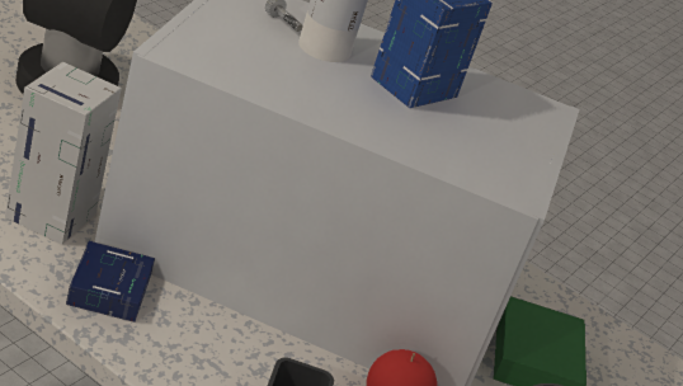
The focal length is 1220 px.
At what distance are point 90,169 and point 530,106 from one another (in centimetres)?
49.7

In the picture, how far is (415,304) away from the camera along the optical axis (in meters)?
1.281

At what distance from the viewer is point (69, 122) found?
1.287m

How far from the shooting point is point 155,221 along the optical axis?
133.3cm

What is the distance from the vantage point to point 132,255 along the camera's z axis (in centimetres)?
134.6

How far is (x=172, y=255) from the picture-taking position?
1.349m

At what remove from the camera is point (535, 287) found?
5.086ft

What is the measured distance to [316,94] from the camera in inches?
50.07

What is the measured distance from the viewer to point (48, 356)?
2542 millimetres

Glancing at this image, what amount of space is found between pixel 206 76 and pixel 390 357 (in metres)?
0.345

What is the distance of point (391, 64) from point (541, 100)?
202mm

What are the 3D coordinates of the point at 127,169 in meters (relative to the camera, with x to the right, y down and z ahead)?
(-0.229, -0.025, 1.311)

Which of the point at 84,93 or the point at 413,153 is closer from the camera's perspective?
the point at 413,153

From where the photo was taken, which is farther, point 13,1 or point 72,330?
point 13,1

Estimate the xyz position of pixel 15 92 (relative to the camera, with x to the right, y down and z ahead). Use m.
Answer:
(-0.425, -0.132, 1.593)

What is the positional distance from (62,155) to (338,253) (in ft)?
1.032

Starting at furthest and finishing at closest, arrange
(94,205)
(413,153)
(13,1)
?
1. (13,1)
2. (94,205)
3. (413,153)
